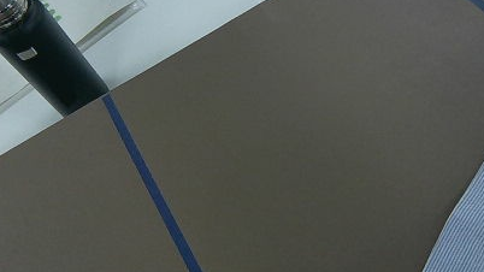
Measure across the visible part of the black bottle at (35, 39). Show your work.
Physical size ≈ 6.8 cm
Endpoints: (9, 62), (57, 22)
Size in the image = sqrt((57 - 9)^2 + (62 - 22)^2) = 62 px
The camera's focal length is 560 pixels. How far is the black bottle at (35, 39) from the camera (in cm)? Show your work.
Distance = focal length * physical size / size in the image = 560 * 6.8 / 62 = 61.4 cm
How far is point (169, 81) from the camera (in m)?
0.632
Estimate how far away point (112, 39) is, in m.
0.824
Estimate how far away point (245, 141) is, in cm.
57.5
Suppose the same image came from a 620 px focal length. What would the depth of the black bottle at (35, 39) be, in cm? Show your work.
Distance = focal length * physical size / size in the image = 620 * 6.8 / 62 = 68.0 cm
